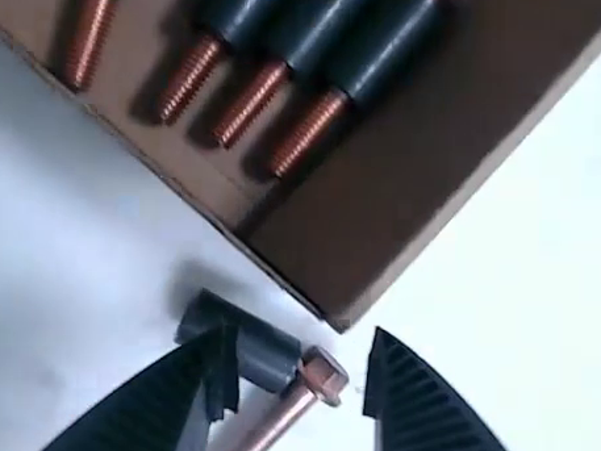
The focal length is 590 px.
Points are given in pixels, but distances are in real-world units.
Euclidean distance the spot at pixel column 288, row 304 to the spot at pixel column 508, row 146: 0.08 meters
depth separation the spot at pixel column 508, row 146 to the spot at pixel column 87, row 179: 0.04 meters
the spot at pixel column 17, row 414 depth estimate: 0.17 meters
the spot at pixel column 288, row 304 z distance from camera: 0.18 meters
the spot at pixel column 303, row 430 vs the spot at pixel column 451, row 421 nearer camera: The spot at pixel column 451, row 421
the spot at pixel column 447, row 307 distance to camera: 0.19 meters
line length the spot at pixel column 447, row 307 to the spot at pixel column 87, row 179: 0.12 meters
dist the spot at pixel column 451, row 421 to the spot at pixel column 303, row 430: 0.09 meters
